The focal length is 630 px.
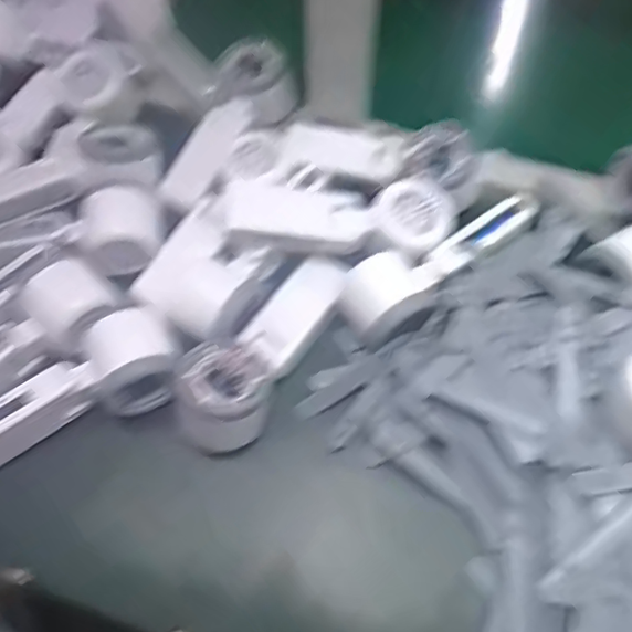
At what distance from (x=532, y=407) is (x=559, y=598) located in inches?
4.43

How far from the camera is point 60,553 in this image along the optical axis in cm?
44.6

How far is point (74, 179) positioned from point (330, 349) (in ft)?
0.748

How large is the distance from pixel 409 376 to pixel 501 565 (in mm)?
129

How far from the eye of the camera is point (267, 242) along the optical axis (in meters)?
0.462

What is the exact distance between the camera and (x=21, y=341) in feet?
1.436

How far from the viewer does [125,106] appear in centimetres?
56.5

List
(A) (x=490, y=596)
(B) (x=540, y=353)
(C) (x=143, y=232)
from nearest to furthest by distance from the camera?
(A) (x=490, y=596)
(B) (x=540, y=353)
(C) (x=143, y=232)

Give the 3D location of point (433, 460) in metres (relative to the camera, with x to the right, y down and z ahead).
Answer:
(0.078, 0.096, 0.422)

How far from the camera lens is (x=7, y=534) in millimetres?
432

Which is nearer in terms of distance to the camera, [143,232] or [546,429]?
[546,429]

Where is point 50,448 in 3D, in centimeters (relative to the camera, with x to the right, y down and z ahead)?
(-18.3, 9.1, 43.7)

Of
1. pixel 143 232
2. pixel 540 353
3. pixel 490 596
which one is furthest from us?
pixel 143 232

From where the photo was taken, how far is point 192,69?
1.972ft

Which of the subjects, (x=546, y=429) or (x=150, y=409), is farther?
(x=150, y=409)

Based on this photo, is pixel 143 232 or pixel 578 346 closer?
pixel 578 346

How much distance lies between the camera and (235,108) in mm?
535

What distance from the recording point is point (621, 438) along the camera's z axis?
15.78 inches

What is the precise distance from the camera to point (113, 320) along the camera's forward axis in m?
0.428

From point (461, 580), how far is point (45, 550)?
0.927 feet

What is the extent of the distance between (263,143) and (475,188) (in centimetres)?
17.1

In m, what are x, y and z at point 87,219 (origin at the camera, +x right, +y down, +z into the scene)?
(-0.170, -0.072, 0.473)

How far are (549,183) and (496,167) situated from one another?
49mm
